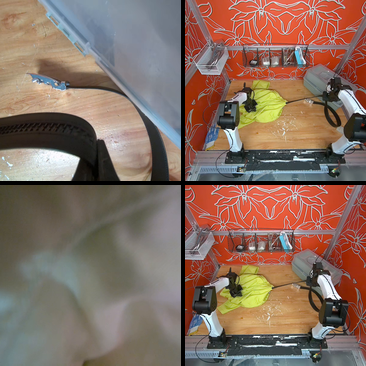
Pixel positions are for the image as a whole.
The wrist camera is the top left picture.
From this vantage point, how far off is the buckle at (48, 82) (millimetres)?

222 mm

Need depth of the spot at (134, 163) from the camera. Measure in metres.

0.240 m

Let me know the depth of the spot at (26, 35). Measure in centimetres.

23.9 cm

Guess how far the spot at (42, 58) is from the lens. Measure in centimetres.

24.0 cm

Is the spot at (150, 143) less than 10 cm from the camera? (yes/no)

no

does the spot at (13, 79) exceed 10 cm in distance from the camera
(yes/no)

yes

